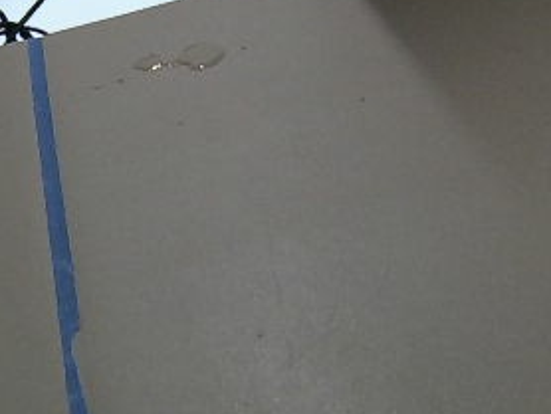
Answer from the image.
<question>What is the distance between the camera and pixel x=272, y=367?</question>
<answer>376 mm</answer>
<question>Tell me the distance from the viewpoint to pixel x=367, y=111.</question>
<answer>496 mm</answer>
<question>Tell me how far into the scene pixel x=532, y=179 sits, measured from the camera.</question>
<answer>444 mm</answer>
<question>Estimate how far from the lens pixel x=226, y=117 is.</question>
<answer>507 mm</answer>
